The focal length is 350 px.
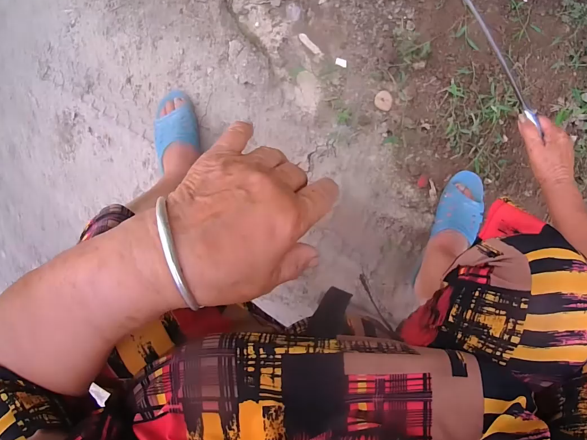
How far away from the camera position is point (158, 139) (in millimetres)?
594

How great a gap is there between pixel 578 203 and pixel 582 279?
20.1cm

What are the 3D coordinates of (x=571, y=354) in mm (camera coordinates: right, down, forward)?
(194, 107, 179)

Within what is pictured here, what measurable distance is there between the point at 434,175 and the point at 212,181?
1.631 feet

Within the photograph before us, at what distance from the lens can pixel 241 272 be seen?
7.42 inches

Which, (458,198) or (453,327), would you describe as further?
(458,198)

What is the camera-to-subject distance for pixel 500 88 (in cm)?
48.4

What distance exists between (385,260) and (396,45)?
39.3 centimetres

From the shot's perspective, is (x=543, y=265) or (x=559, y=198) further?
(x=559, y=198)

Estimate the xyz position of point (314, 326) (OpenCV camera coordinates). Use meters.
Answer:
(0.020, 0.113, 0.360)

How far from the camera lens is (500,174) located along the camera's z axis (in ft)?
1.855

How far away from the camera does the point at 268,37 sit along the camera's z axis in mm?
577

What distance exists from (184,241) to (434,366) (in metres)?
0.174

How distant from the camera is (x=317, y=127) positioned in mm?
595

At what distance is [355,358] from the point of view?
22.0cm

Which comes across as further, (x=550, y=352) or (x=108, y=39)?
(x=108, y=39)

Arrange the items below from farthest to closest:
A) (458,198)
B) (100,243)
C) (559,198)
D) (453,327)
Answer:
(458,198) > (559,198) > (453,327) > (100,243)

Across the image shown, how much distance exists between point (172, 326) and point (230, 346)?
61mm

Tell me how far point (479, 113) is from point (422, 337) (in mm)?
411

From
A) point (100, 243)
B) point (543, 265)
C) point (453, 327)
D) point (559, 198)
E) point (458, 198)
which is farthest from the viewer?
point (458, 198)

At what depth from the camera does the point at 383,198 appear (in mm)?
608

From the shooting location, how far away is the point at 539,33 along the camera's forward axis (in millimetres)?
404

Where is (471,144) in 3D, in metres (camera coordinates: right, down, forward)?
(0.312, -0.131, 0.546)
